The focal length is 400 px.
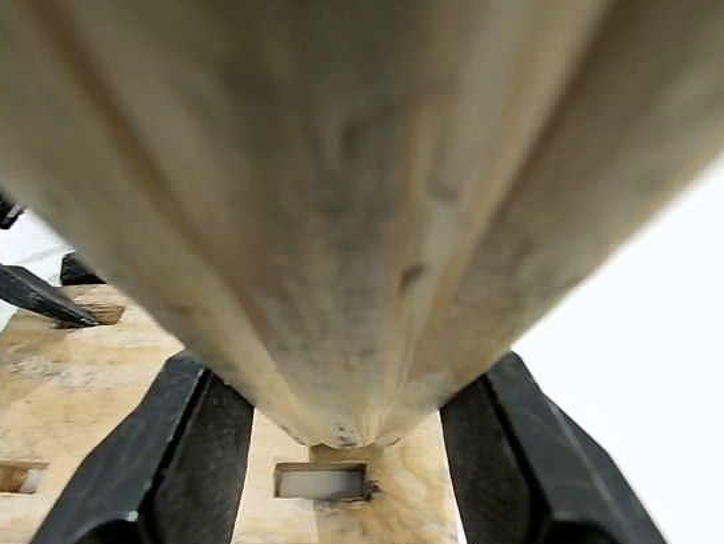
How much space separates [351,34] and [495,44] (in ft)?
0.041

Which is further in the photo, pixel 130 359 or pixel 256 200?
pixel 130 359

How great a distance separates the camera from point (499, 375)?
6.6 cm

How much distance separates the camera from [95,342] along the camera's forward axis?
201 mm

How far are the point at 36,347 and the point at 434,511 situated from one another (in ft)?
0.684

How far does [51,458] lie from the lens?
15.8 cm

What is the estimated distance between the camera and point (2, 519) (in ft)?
0.467

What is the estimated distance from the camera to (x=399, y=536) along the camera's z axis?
0.125m

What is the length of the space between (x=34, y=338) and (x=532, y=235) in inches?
9.84

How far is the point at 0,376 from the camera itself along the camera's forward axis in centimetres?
18.8

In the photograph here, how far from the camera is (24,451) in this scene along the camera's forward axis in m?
0.161

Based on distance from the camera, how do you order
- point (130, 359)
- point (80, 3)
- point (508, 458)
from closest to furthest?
point (80, 3) → point (508, 458) → point (130, 359)

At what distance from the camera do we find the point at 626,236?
0.053m

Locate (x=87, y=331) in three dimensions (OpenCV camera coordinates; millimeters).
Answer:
(-144, 31, 206)

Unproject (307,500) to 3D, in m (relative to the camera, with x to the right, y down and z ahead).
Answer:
(-0.019, 0.079, 0.133)

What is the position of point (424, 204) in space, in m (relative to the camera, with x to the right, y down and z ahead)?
(0.007, -0.008, 0.047)

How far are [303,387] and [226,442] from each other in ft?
0.057

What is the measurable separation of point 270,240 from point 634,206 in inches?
1.67

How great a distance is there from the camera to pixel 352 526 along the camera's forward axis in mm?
127

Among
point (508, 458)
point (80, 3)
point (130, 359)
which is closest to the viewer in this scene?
point (80, 3)

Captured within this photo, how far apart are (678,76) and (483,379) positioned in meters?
0.045

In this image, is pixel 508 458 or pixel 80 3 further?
pixel 508 458

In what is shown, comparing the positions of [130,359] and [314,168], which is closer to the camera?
[314,168]
